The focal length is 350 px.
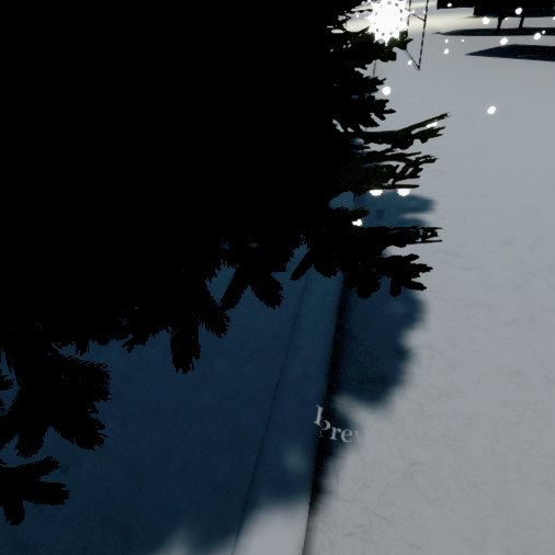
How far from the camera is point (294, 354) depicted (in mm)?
2962

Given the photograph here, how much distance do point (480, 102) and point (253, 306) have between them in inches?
355

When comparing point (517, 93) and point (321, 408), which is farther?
point (517, 93)

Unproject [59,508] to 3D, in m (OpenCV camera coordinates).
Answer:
(-1.38, 1.45, 2.25)

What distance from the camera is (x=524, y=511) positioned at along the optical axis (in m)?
2.16

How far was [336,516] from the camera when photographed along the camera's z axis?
222 centimetres

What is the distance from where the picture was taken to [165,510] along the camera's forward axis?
86.4 inches

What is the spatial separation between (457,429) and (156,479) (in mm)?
2093

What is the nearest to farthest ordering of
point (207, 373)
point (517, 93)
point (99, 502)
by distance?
1. point (99, 502)
2. point (207, 373)
3. point (517, 93)

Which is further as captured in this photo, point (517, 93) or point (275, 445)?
point (517, 93)

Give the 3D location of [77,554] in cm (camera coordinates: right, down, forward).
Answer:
(-116, 159, 207)

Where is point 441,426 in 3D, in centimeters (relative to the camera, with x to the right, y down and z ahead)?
(117, 106, 258)

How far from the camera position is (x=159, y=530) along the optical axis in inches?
83.2

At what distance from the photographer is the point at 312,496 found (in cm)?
231

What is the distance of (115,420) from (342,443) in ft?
5.56

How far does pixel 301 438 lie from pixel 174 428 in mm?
924

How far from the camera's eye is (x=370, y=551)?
208cm

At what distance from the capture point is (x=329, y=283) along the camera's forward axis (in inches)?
141

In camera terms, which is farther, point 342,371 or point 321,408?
point 342,371

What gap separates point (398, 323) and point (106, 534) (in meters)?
2.71

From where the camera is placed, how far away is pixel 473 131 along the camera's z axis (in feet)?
23.5

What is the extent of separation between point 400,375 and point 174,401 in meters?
1.82

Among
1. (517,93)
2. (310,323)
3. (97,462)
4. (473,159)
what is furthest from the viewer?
(517,93)
